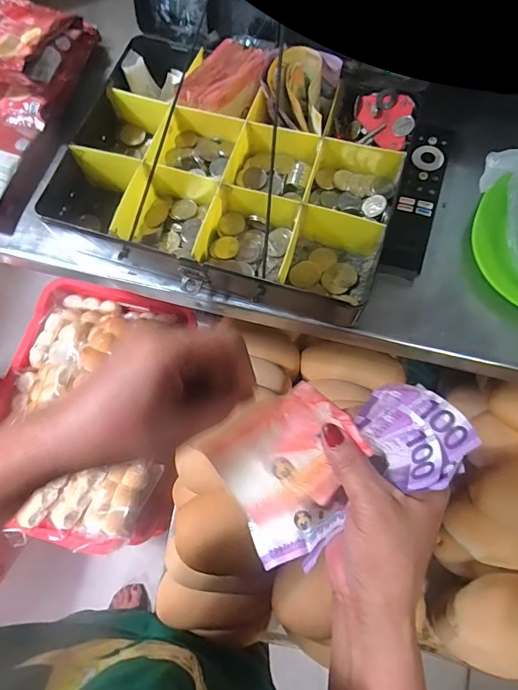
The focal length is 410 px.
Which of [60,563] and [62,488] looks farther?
[60,563]

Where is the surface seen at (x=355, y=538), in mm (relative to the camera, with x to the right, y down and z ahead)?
(55, 111, 235)

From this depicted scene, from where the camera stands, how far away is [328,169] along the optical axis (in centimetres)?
39.3

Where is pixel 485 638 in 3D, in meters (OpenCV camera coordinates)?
(0.256, 0.332, 0.465)

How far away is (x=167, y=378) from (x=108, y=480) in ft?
2.166

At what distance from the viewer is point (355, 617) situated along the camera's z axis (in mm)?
236

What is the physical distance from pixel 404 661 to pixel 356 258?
302 mm

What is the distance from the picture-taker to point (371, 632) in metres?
0.229

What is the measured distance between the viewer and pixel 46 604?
1.039 m

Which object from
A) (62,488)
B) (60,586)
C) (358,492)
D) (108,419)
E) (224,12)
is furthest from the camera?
(60,586)

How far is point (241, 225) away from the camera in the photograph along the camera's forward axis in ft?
1.279

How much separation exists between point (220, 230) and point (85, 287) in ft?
2.175

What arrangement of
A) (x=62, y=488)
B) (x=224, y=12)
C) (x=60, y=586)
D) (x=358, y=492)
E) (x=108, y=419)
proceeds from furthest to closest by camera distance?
(x=60, y=586) → (x=62, y=488) → (x=224, y=12) → (x=358, y=492) → (x=108, y=419)

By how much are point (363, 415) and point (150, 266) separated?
249 millimetres

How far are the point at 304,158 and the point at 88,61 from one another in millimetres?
290

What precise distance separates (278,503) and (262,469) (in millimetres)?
25

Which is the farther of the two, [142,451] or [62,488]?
[62,488]

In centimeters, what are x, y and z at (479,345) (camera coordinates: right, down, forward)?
(20.2, 0.0, 37.7)

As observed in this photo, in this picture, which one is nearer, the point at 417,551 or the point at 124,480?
the point at 417,551

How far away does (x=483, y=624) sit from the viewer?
464 mm

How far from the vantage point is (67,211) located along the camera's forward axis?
1.300ft

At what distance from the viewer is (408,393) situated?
242 mm

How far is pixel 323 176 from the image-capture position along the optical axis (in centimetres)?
39.7
